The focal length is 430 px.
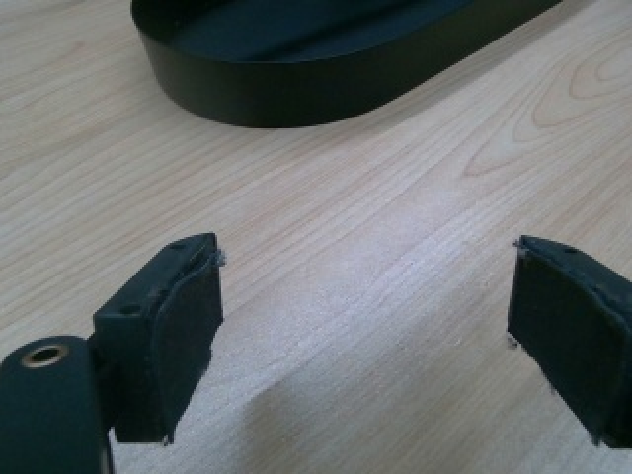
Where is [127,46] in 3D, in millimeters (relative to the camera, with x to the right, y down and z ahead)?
(-108, -109, 247)

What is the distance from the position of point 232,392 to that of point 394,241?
0.235 ft

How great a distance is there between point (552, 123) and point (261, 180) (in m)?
0.127

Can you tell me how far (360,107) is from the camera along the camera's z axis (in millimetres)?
190

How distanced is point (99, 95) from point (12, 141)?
0.146 feet

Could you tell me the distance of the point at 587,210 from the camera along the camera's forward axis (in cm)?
15.2

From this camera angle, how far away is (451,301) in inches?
5.24

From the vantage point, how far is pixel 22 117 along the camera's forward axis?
0.684 ft

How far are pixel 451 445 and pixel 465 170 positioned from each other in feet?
0.335

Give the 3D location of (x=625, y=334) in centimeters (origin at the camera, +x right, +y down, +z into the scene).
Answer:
(4.7, 1.5, 6.4)

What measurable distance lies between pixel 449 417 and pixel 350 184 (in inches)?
3.56

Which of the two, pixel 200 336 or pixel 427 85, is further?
pixel 427 85

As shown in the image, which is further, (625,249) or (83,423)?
(625,249)

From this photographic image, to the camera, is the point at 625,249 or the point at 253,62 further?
the point at 253,62

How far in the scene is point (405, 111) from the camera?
0.633 ft

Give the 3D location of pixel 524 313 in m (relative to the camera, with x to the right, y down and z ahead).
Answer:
(0.045, 0.016, 0.092)

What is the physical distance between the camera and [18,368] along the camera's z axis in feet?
0.203

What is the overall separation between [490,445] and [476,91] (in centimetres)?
15.5

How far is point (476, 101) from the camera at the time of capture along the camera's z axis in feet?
0.638

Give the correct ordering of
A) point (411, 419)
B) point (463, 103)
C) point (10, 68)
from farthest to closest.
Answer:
point (10, 68) > point (463, 103) > point (411, 419)

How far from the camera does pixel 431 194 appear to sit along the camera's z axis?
0.161 m

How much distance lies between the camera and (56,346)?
0.066m

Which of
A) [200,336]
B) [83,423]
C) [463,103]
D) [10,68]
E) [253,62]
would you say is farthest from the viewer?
[10,68]
